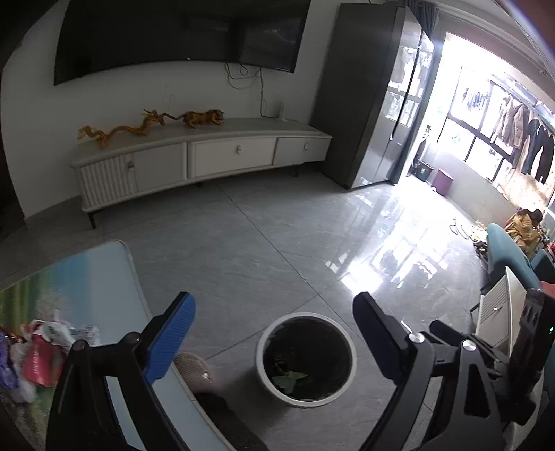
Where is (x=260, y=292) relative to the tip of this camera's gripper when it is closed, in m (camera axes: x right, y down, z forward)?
(-0.057, 0.207, 0.717)

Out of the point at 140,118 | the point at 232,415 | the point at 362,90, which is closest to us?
the point at 232,415

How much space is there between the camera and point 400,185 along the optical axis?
231.3cm

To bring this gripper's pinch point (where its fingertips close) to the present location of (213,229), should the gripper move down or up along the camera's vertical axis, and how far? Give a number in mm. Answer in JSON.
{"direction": "up", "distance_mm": 57}

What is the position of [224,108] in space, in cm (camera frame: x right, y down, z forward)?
(-33.8, -84.2, 123.3)

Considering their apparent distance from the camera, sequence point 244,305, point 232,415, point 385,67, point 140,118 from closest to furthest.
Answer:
point 232,415, point 244,305, point 140,118, point 385,67

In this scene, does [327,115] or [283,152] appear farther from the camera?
[327,115]

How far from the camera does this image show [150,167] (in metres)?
0.917

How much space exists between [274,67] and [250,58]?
199 mm

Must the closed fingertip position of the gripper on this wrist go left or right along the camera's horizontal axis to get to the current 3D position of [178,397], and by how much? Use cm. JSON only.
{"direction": "left", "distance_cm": 11.4}

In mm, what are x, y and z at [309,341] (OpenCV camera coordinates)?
(102, 312, 555)

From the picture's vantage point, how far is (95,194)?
77.6 cm

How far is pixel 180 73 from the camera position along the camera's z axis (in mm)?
884

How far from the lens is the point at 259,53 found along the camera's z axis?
3.327 ft

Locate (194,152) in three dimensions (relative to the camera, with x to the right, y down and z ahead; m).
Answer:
(-0.436, -0.437, 1.037)

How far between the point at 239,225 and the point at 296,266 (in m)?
0.377

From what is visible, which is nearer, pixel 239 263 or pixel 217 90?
pixel 239 263

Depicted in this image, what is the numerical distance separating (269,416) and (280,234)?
0.875m

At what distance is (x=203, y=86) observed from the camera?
1.036 m

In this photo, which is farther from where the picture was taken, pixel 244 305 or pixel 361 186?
pixel 361 186

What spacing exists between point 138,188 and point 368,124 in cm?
160.2

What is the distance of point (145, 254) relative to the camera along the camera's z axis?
852 mm

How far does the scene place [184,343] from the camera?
618 mm

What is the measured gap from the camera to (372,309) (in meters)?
0.089

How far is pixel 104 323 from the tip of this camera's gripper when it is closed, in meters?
0.274

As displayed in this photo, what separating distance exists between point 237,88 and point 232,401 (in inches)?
65.06

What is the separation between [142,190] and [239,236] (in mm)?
591
